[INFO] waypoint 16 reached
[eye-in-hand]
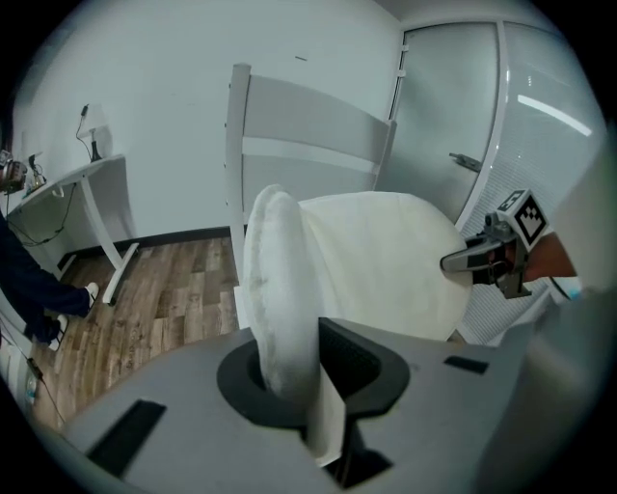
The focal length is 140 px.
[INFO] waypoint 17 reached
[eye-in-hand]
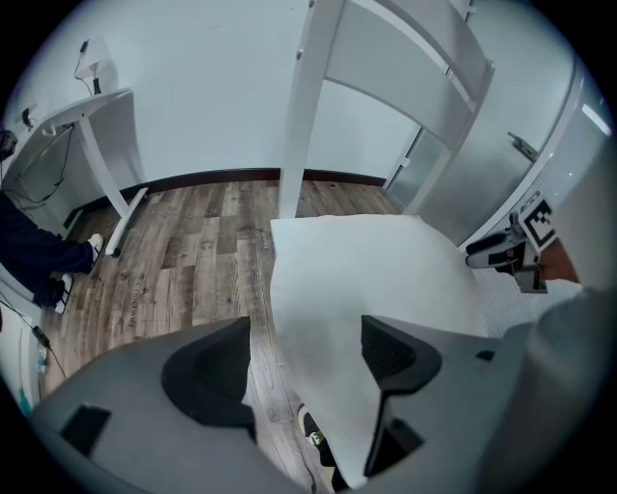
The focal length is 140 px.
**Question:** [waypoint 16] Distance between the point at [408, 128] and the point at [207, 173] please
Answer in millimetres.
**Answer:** approximately 1728mm

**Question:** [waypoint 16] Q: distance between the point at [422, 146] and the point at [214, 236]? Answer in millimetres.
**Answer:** approximately 1983mm

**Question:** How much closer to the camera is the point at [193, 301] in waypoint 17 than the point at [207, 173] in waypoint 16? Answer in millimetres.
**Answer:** 363mm

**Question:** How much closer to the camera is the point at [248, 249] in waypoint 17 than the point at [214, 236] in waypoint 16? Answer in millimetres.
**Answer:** 460mm

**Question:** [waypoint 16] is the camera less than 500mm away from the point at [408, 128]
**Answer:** no

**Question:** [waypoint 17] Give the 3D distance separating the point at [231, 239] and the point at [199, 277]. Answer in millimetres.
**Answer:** approximately 252mm

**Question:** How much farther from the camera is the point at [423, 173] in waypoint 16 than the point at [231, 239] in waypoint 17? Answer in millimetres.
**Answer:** 242mm

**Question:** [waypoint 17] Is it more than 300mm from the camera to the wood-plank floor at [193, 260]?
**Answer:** yes

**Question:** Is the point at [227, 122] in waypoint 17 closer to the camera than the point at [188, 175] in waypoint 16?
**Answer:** yes

